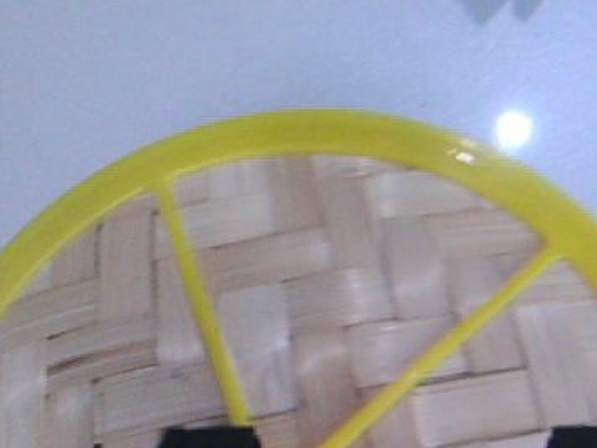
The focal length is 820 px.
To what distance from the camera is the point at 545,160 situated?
0.376 m

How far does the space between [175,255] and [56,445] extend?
5.5cm

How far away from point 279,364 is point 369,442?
30 millimetres

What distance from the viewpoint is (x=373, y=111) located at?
0.396 meters

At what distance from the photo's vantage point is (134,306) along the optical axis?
0.722 ft

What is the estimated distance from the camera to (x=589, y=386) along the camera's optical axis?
0.199 meters

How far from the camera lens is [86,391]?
0.214 m

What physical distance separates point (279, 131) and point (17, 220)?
8.39 inches

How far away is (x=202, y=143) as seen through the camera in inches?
9.41

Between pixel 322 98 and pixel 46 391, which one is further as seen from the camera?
pixel 322 98

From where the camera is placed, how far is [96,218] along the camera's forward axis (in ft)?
0.771

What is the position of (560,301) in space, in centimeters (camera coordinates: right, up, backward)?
(6.8, -2.0, -20.7)

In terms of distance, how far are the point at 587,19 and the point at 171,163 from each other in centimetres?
25.0

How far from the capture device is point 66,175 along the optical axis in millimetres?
412

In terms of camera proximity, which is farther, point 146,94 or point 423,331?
point 146,94

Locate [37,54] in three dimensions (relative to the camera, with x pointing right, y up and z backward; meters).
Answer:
(-0.129, 0.084, -0.435)

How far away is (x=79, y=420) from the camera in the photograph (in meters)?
0.211

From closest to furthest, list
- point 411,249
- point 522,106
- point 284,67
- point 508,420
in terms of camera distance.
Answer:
point 508,420 → point 411,249 → point 522,106 → point 284,67

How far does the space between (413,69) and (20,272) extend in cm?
23.0

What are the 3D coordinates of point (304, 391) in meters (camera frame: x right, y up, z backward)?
(0.001, -0.041, -0.201)

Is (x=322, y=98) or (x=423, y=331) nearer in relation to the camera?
(x=423, y=331)

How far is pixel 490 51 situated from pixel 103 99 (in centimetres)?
19.1

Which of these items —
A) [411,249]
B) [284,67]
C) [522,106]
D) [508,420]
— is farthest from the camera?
[284,67]
